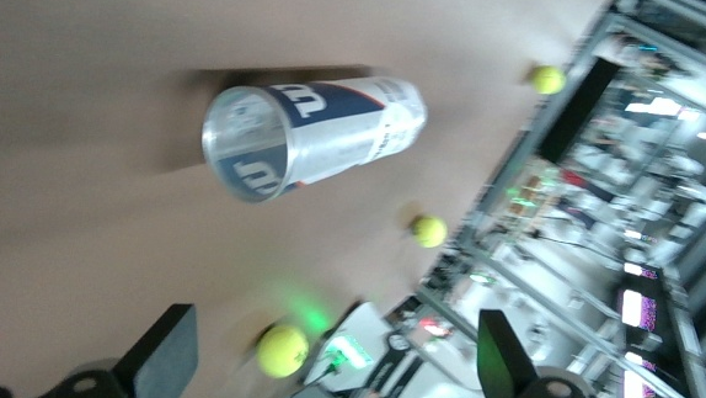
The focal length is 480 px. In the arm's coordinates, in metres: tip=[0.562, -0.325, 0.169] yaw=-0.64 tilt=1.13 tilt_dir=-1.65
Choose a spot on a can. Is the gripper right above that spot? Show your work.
Can: at (253, 139)
Going straight down, the gripper lands at: (76, 93)
Error right in the picture: about 0.072 m
Error up in the picture: about -0.097 m
Picture right, in the arm's axes = (cos(yaw), sin(yaw)) = (cos(-0.64), sin(-0.64)) = (0.802, -0.597)
Picture up, in the arm's axes = (-sin(yaw), cos(yaw)) = (0.597, 0.802)
Move = error right * picture right + error up * picture up = 0.072 * (0.802, -0.597) + (-0.097) * (0.597, 0.802) = (0.000, -0.121) m
Target = tip + move = (0.562, -0.325) + (0.000, -0.121) = (0.562, -0.446) m
Length of the move = sqrt(0.000^2 + (-0.121)^2) = 0.121 m
Lined up (within 0.02 m)? 0.121 >= 0.02, so no
